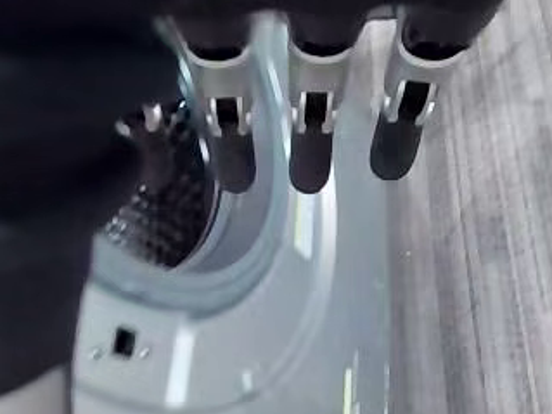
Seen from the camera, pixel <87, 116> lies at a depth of 6.6 cm.
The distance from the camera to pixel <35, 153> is 6.3 cm.
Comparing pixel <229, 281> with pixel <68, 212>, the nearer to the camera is pixel <68, 212>.
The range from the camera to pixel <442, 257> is 65.8 cm.
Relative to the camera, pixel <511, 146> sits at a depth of 69.3 cm.
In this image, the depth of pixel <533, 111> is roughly 70.3 cm.
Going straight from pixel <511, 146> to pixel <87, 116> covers 70.7 cm.
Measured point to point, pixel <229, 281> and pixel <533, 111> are 51.8 cm apart.
